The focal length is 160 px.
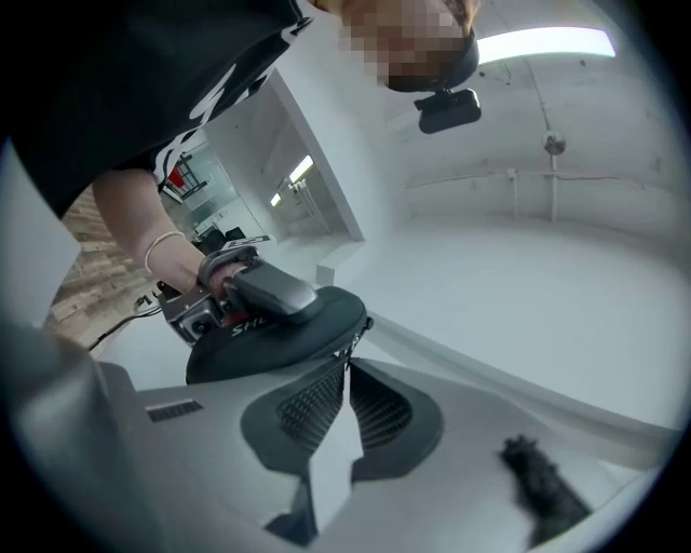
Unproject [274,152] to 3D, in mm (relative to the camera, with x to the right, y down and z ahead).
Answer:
(-1913, -3239, 3487)

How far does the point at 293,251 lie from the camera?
389.0 cm

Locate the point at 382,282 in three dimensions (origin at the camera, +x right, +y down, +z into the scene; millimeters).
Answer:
(304, 62, 1368)

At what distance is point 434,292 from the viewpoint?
1020 millimetres

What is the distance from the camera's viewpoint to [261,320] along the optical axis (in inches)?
4.28

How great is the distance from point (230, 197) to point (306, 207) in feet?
11.993

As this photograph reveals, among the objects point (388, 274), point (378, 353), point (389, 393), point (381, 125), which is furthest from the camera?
point (381, 125)

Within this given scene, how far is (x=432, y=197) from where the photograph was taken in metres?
1.879

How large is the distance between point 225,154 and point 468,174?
663.5 cm

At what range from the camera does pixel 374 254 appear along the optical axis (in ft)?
5.876

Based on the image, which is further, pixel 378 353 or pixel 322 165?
pixel 322 165

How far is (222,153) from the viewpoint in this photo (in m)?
3.855

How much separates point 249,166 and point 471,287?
670.5 centimetres

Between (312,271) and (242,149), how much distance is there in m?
5.356

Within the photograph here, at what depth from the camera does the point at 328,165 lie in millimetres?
1517

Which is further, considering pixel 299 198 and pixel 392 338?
pixel 299 198

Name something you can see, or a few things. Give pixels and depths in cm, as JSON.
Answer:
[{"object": "case", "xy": [270, 339], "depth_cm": 9.7}]

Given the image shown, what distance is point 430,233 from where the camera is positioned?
167.1 cm
